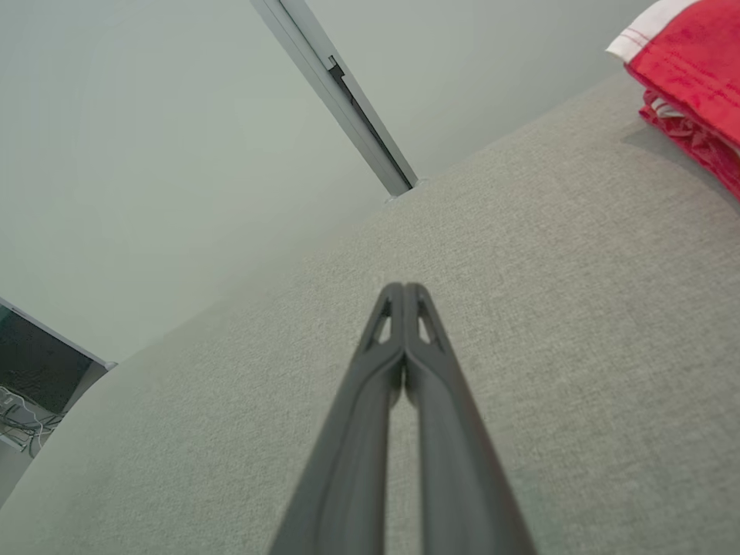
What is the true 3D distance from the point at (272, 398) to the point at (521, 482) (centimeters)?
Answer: About 19.0 centimeters.
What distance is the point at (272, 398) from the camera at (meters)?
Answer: About 0.285 meters.
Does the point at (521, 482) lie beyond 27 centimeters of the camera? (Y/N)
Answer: N.
